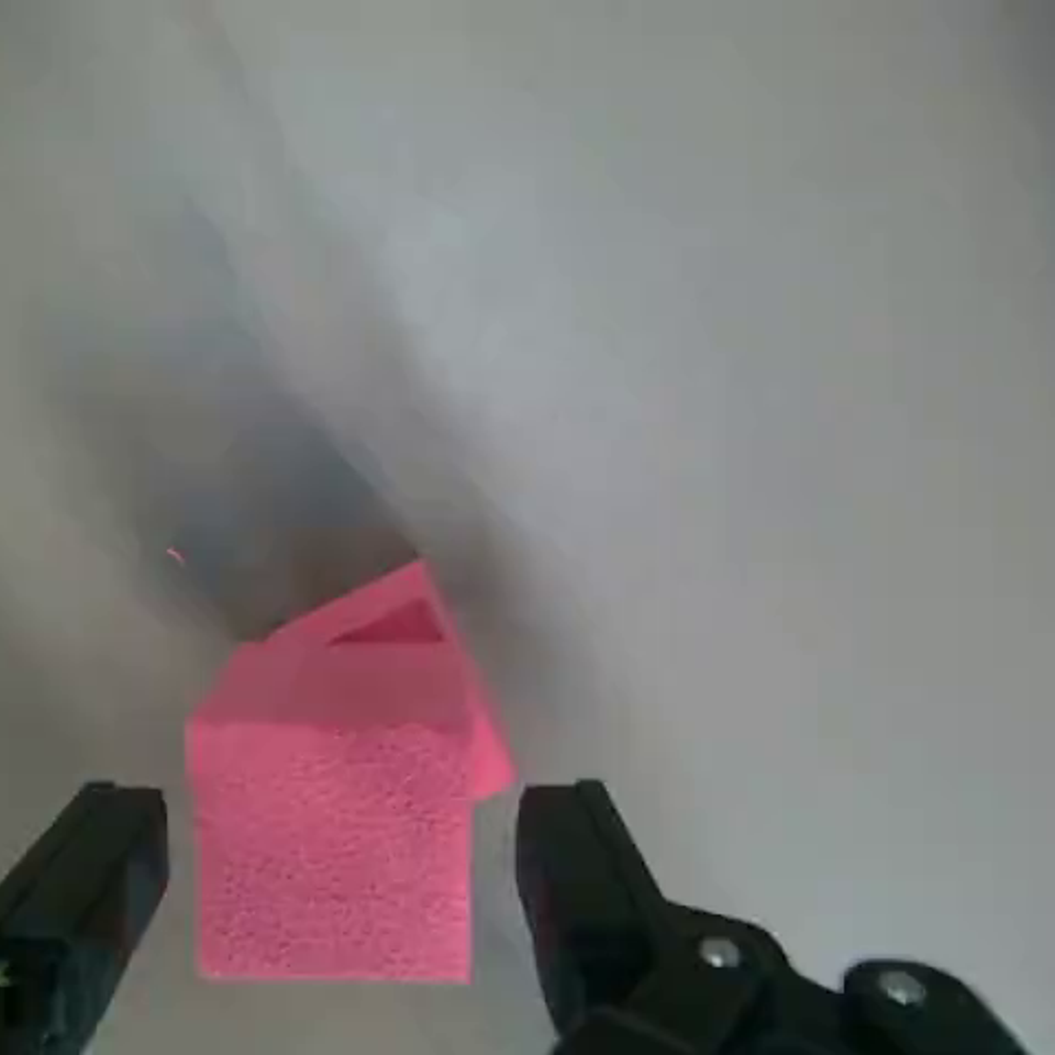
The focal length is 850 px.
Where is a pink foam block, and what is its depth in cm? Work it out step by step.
Position in the image: (330, 757)
Opposite edges: (196, 812), (469, 812)
Apparent size = 469 - 196 = 273 px
Actual size ~ 5.8 cm
Depth = focal length * actual size / apparent size = 850 * 5.8 / 273 = 18.1 cm
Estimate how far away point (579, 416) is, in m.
0.285
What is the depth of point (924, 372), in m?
0.281
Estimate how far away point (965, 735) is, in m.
0.301
